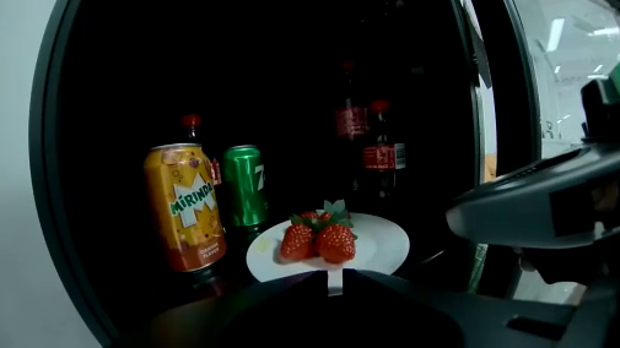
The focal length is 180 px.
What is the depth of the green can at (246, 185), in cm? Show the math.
Actual size: about 5.0 cm
Endpoints: (225, 188), (264, 184)
Size in the image = sqrt((264 - 225)^2 + (188 - 184)^2) = 39 px
Distance from the camera = focal length * actual size / size in the image = 180 * 5.0 / 39 = 23.1 cm
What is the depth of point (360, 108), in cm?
25.4
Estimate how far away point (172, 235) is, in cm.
11.3
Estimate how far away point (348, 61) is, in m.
0.26
